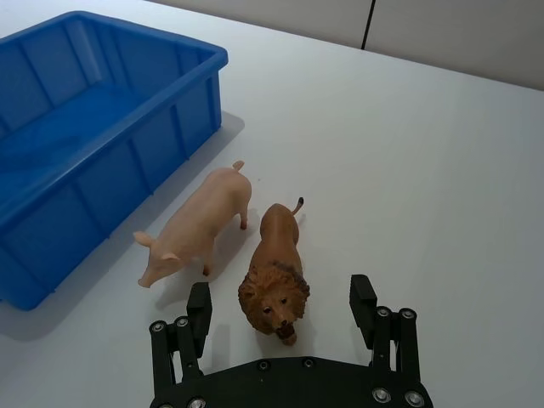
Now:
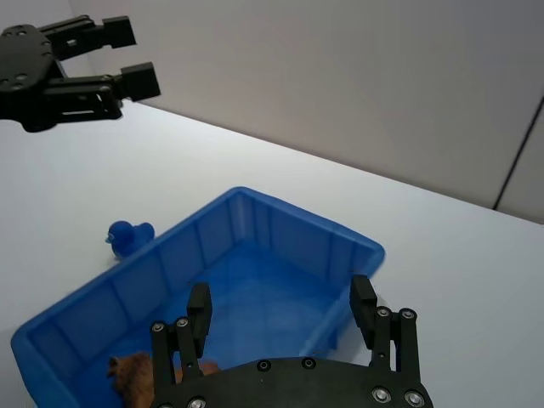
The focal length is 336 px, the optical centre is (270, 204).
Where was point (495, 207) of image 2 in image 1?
[362, 47]
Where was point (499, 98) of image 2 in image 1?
out of view
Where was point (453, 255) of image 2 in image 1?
[315, 82]
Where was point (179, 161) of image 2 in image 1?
[28, 20]
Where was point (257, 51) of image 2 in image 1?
out of view
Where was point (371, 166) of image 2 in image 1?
[247, 16]
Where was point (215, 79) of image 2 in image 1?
out of view
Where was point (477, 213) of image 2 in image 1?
[343, 50]
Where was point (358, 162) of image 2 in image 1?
[234, 14]
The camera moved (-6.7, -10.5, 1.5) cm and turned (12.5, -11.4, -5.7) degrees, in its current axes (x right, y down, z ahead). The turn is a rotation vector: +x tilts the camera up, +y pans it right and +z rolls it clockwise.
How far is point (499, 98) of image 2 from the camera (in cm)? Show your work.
Match in image 1: out of view, so can't triangulate
Depth by eye ~ 38.4 cm
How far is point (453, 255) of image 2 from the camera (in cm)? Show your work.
Match in image 1: (315, 82)
Lens distortion: small
Corrected for the turn = (315, 82) rotated by (-12.5, 11.4, 5.7) degrees = (390, 164)
Parallax in y = 164 - 255 = -91 px
Pixels from centre = 164 - 204 = -40 px
Depth = (focal length * move down - pixels from centre * move ahead) / parallax = (336 * (-10.5) - (-40) * 1.5) / (-91) = (-3528 - (-60)) / (-91) = -3468 / (-91) = 38.1 cm
